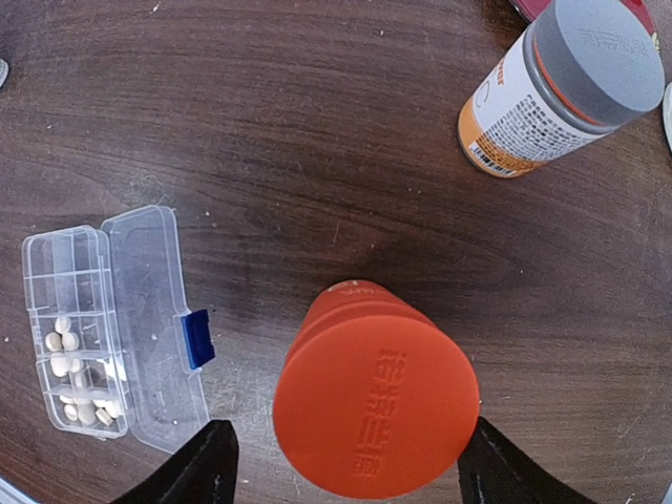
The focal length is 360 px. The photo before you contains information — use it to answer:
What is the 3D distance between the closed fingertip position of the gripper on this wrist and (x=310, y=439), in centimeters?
2.1

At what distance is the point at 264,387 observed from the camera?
183 millimetres

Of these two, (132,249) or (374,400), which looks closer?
(374,400)

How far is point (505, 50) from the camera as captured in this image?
0.19m

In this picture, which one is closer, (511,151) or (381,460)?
(381,460)

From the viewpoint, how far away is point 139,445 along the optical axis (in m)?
0.18

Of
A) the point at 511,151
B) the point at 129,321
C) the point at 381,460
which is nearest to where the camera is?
the point at 381,460

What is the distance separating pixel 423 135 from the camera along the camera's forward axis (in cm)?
18.8

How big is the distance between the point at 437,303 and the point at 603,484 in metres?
0.22

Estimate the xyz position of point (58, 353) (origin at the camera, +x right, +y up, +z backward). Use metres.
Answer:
(-0.183, -0.067, -0.174)

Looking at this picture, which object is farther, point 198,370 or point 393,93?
point 393,93

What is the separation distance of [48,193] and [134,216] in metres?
0.08

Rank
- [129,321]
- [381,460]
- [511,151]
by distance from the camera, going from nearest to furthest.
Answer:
[381,460] < [511,151] < [129,321]

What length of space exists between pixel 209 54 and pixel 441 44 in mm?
144

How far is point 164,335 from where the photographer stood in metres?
0.18

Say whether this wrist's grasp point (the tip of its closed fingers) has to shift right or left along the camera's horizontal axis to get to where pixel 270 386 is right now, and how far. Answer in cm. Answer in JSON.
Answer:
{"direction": "left", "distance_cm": 4.0}

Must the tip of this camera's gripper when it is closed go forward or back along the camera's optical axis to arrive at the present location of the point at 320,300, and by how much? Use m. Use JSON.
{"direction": "forward", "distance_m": 0.052}

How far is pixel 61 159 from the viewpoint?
0.18m

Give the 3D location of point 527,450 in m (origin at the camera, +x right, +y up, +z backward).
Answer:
(0.122, -0.131, -0.185)

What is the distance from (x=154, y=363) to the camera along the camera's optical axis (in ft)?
0.59

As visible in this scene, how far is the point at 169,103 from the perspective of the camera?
0.19 meters

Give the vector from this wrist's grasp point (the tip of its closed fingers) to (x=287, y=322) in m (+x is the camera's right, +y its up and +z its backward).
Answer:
(-0.030, 0.016, -0.092)

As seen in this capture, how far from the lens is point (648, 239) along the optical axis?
0.621 ft

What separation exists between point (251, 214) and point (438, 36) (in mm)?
158

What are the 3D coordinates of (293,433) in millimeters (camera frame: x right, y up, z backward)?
(-11, -43, -76)

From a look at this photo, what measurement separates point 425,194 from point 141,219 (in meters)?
0.16
